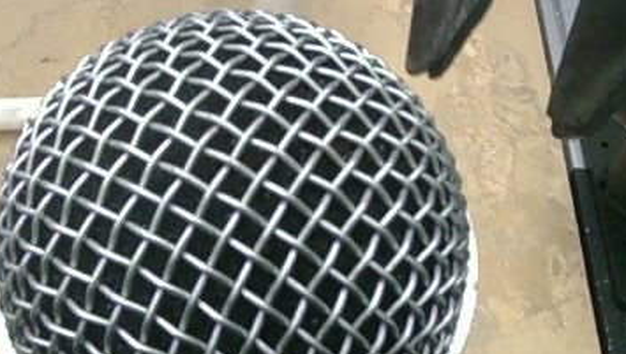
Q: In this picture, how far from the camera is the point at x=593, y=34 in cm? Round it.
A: Somewhere near 17 centimetres.
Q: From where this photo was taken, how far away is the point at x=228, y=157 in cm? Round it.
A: Somewhere near 7 centimetres.
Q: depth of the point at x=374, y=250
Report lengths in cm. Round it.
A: Looks like 7 centimetres.
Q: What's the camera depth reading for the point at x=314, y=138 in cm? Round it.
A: It's about 7 centimetres away.
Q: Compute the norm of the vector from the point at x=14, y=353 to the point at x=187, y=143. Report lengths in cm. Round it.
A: About 3 centimetres apart.
